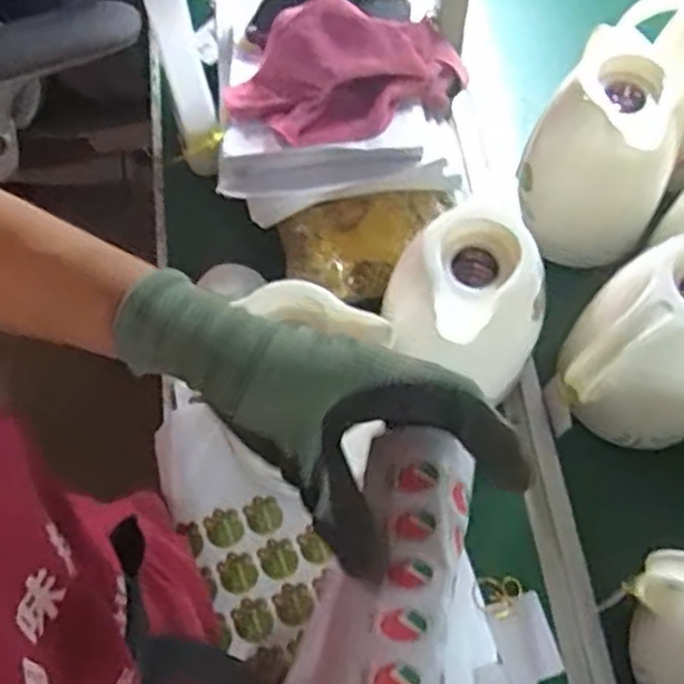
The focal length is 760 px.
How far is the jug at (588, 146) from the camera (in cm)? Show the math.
Edges: (651, 44), (543, 258)
Physical span: about 23.8 cm
Span in pixels = sqrt((651 - 543)^2 + (258 - 44)^2) = 240 px
Depth = focal length * physical span / span in pixels = 760 * 23.8 / 240 = 75.4 cm
